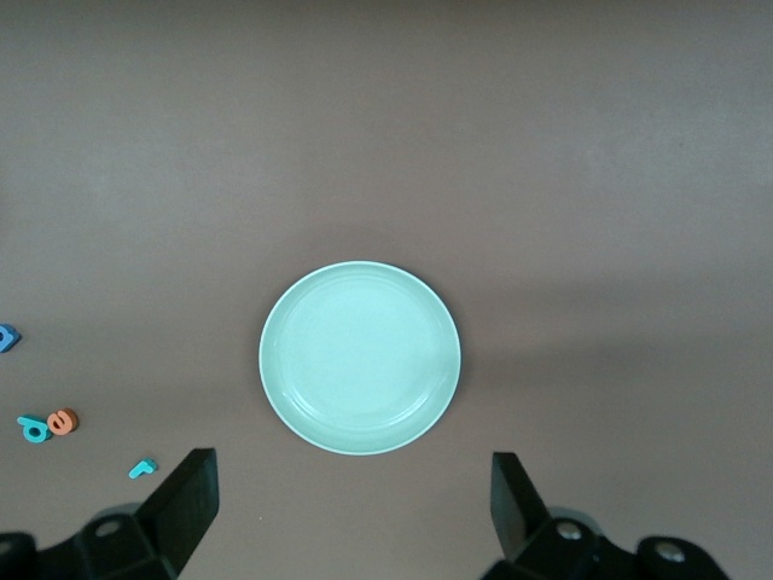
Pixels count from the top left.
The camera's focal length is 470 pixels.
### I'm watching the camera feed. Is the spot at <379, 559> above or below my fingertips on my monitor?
Below.

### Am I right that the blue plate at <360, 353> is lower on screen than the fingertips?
No.

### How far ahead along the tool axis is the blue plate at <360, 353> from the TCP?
31.4cm.

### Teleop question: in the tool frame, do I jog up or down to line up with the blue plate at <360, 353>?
Down.

